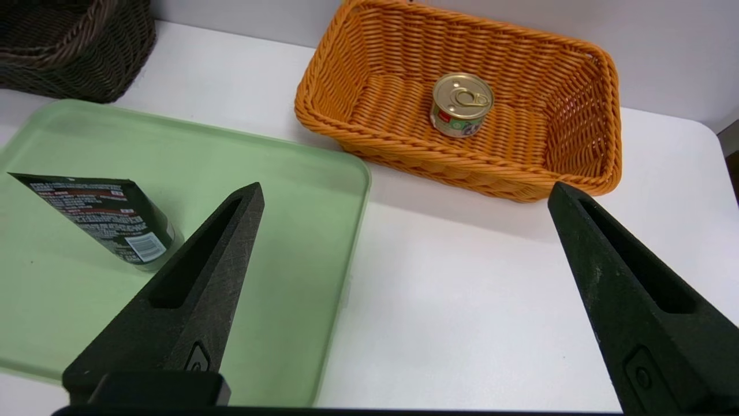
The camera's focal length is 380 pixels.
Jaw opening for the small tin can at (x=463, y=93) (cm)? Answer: 6.1 cm
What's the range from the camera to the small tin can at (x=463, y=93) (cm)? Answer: 41.0 cm
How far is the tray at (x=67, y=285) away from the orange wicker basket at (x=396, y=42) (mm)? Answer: 416 mm
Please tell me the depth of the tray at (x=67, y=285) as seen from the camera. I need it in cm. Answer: 33.4 cm
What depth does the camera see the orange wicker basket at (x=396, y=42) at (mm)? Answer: 440 mm
